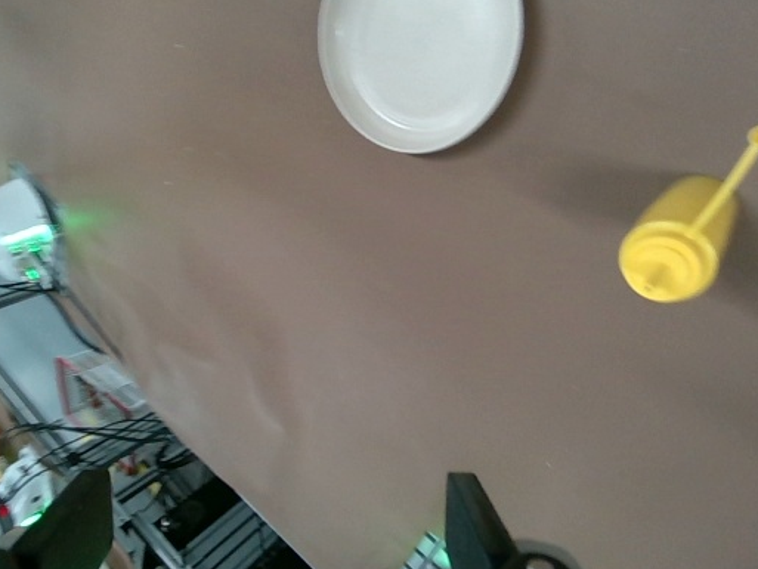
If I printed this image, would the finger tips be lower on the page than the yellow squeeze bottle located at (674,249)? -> yes
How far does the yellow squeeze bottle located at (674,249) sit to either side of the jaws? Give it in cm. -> 20.3 right
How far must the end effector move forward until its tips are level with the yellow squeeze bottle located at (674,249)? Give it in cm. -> 14.9
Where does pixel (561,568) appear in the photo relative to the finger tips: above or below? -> below
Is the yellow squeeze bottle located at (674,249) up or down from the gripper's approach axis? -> up
